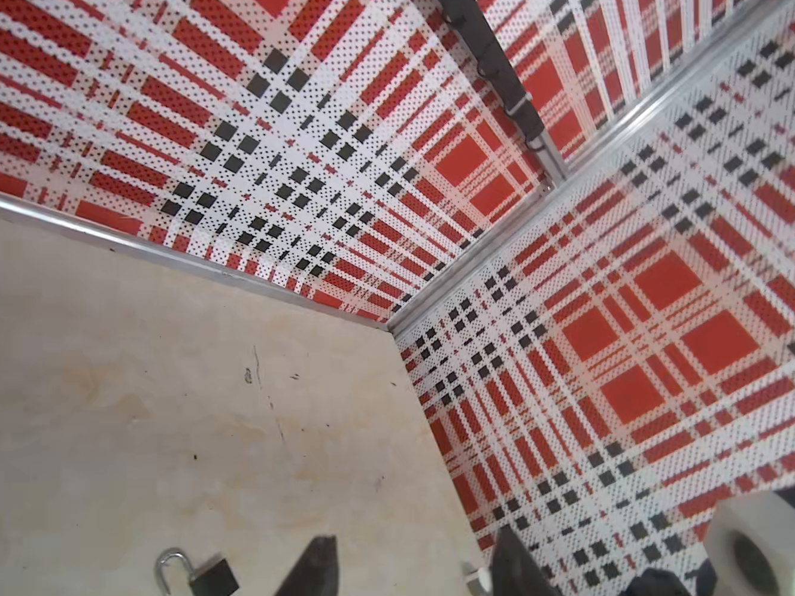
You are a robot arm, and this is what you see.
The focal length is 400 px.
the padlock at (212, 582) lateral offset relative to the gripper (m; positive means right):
-0.174
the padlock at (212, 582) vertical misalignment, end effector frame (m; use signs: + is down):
0.255
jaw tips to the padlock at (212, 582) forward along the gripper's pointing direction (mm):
163
